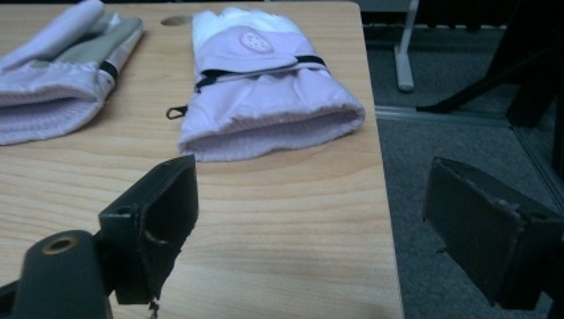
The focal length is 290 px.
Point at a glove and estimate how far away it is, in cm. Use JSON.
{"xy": [269, 103], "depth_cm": 17.5}
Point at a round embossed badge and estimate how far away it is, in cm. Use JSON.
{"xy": [253, 41], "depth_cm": 24.2}
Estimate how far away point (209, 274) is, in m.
0.130
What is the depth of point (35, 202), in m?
0.168
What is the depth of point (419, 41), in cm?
184.2
